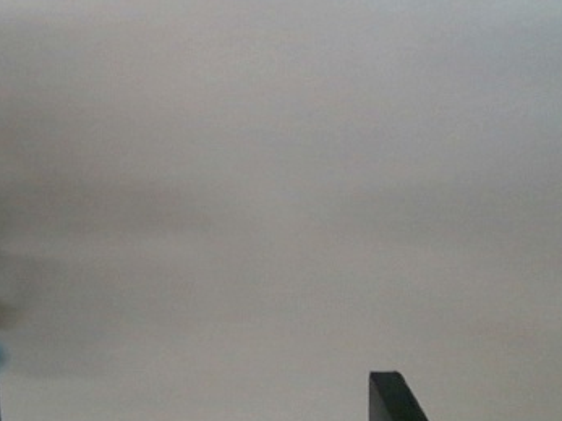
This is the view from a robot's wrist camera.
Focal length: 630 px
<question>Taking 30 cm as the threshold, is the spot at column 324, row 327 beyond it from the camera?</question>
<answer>Yes</answer>
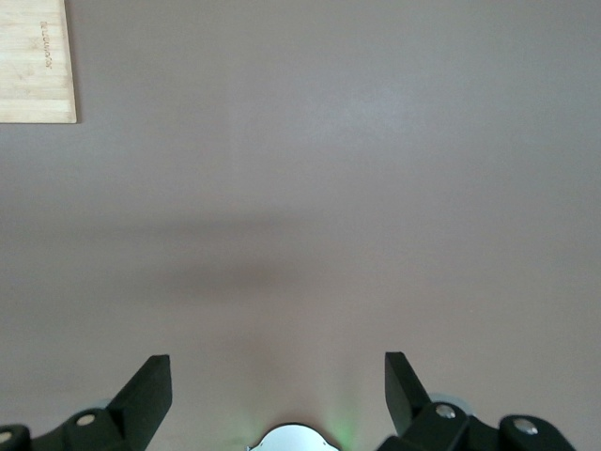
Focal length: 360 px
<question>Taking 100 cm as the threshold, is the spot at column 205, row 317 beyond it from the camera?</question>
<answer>No</answer>
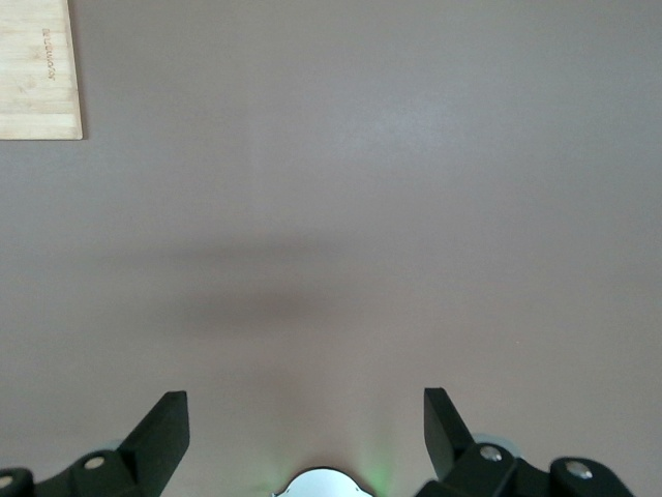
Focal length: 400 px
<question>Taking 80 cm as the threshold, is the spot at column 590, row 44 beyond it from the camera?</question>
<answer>No</answer>
